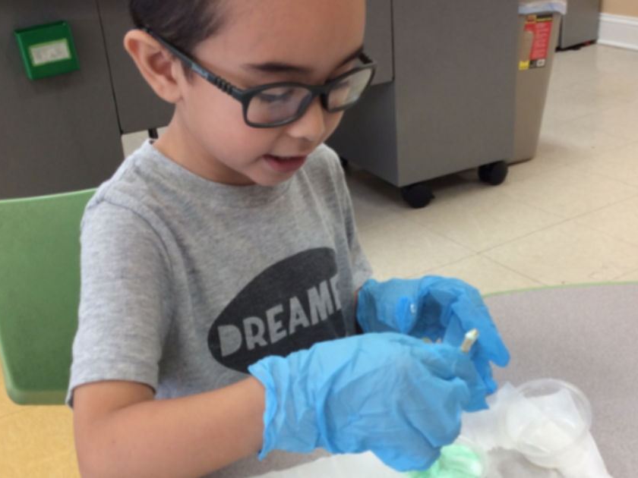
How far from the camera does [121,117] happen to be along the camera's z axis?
1.68 m

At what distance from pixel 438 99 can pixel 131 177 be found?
1675 millimetres

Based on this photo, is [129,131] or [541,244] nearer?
[129,131]

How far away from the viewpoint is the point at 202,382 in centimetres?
76

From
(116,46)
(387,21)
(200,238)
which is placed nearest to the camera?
(200,238)

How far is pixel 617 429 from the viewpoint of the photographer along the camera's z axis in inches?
25.0

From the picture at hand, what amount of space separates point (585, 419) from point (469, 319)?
0.15 m

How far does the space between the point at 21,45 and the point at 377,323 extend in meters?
1.11

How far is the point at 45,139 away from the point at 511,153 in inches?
62.8

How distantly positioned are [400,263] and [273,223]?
1261 mm

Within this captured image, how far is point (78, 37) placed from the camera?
1.55 metres

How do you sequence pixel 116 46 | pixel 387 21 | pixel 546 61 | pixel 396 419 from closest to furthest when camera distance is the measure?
pixel 396 419, pixel 116 46, pixel 387 21, pixel 546 61

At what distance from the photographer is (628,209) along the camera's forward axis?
86.9 inches

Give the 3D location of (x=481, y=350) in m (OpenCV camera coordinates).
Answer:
(0.17, 0.11, 0.68)

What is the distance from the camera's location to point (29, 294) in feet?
2.57

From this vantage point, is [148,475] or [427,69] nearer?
[148,475]

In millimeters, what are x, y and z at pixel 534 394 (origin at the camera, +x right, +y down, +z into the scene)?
(217, 158, 672)

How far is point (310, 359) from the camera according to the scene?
0.55 meters

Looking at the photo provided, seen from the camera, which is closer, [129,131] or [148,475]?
[148,475]

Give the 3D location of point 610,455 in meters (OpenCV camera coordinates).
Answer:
(0.27, 0.20, 0.61)

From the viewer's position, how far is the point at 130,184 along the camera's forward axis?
696 millimetres

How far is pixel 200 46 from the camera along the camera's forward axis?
2.03 ft

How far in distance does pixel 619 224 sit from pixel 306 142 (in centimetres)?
175
